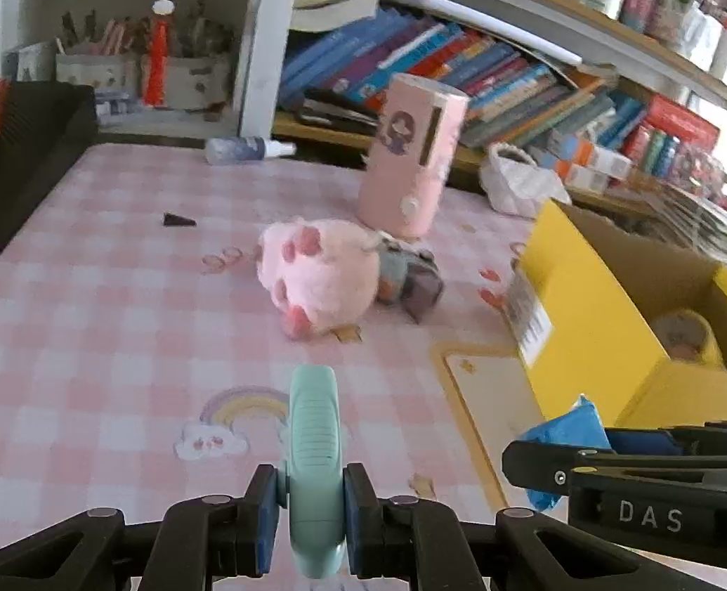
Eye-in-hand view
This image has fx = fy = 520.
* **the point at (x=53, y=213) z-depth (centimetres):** 44.6
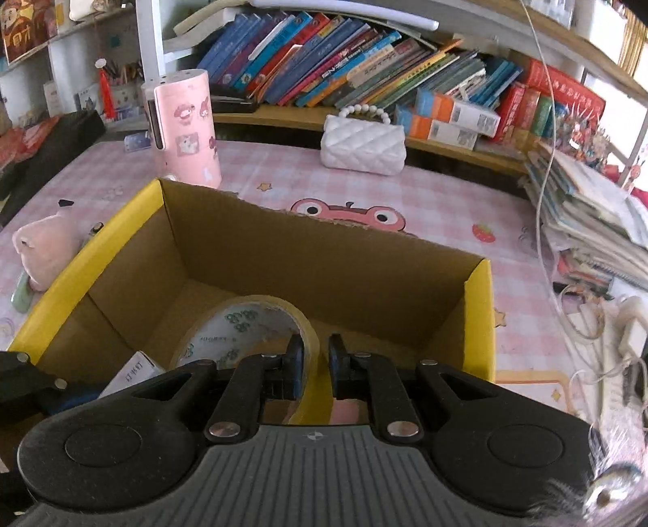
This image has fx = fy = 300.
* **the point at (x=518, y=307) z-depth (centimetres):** 28.5
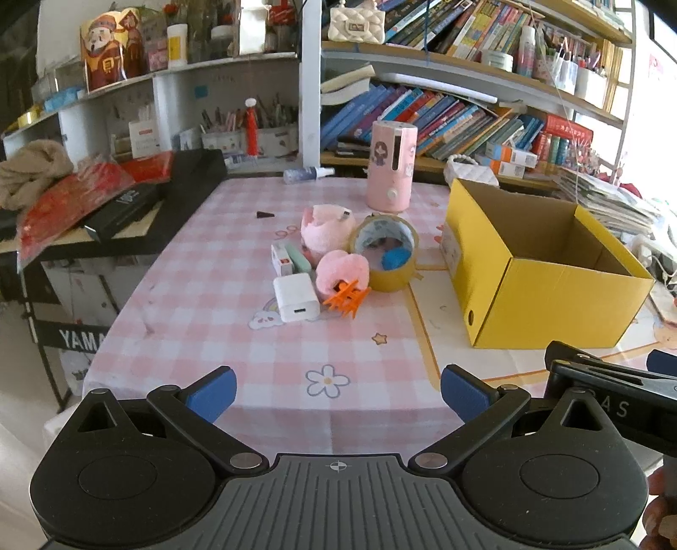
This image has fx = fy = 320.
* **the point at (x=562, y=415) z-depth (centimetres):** 6.7
